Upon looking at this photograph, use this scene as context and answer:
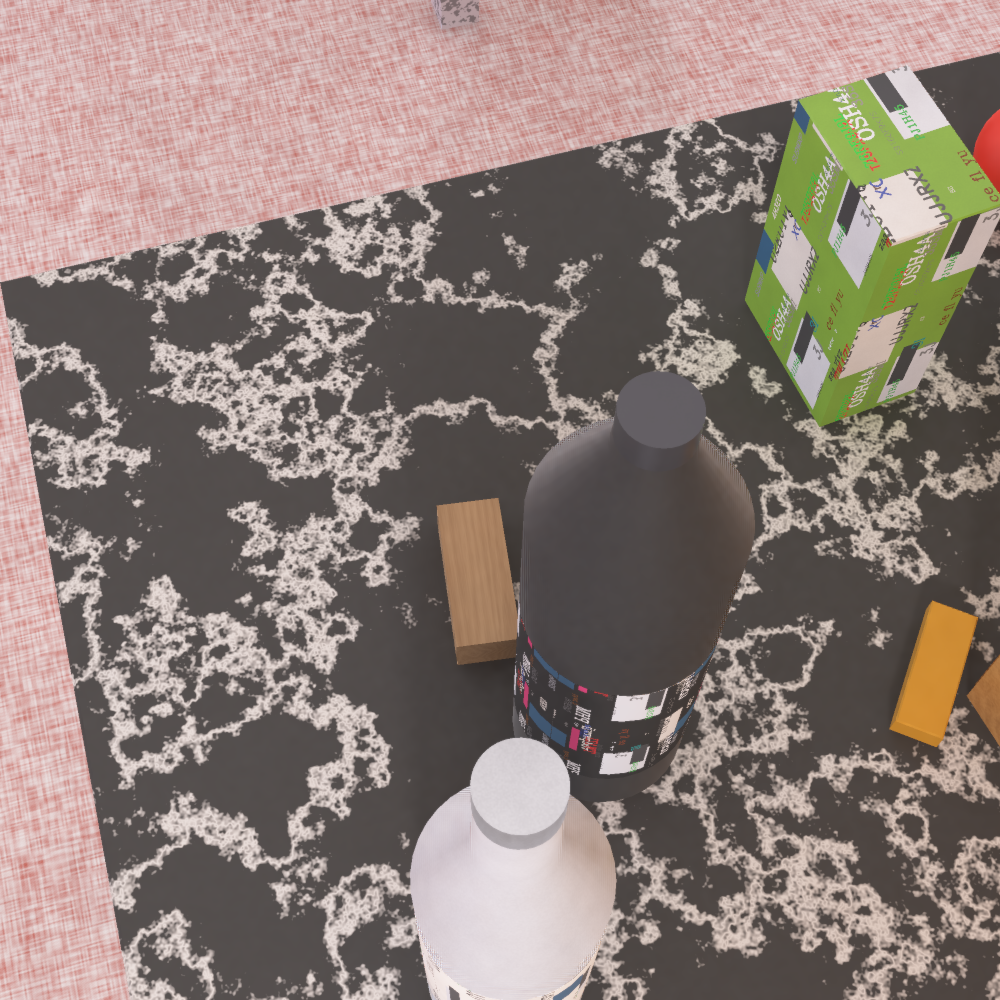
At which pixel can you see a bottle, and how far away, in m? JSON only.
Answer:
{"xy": [512, 882], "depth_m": 0.490}

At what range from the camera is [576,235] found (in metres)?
0.916

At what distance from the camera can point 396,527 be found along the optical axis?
822 mm

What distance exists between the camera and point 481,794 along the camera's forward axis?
0.445 metres

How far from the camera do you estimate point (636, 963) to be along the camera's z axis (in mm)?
715

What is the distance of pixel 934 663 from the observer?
30.42 inches

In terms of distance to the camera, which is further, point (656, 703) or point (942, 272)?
point (942, 272)

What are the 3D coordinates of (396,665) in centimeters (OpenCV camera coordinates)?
(-5.4, 8.7, 78.5)

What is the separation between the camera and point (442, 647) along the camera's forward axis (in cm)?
79.0

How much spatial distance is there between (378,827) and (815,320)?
356 millimetres

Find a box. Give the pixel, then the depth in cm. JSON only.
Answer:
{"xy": [868, 242], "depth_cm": 72.3}

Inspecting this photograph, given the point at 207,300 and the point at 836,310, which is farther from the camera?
the point at 207,300

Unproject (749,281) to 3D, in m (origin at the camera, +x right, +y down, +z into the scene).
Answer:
(0.151, -0.132, 0.901)

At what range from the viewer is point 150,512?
82.5 centimetres

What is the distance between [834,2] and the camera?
2.001 metres

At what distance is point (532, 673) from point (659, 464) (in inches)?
7.03

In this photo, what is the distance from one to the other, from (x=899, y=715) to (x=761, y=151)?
0.383 meters

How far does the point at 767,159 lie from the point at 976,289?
0.155 m
